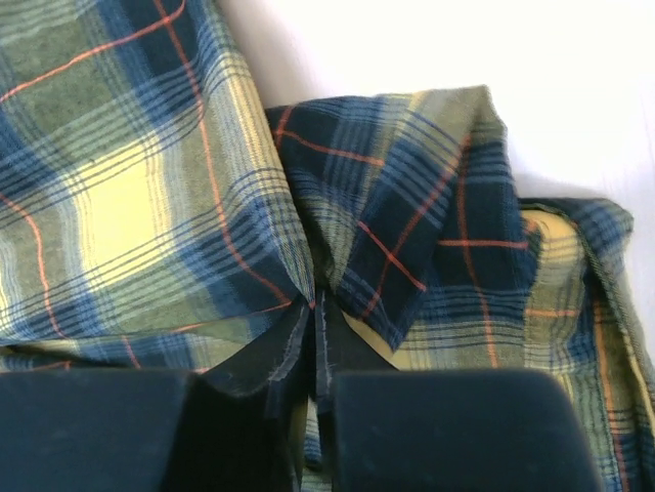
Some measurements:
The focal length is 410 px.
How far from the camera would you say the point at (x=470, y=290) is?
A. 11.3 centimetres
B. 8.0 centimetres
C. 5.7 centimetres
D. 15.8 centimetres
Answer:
D
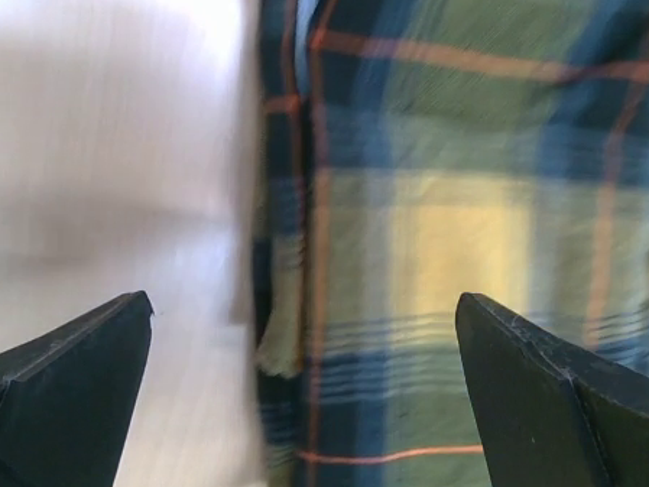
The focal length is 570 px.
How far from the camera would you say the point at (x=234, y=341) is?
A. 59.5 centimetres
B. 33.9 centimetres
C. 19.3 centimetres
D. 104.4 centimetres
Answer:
C
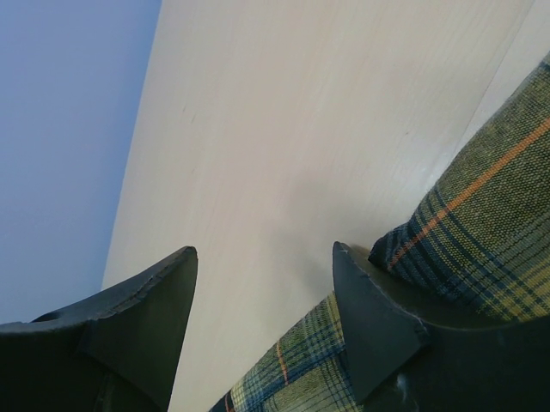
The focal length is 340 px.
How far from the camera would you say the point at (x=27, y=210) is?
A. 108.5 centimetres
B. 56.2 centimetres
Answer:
B
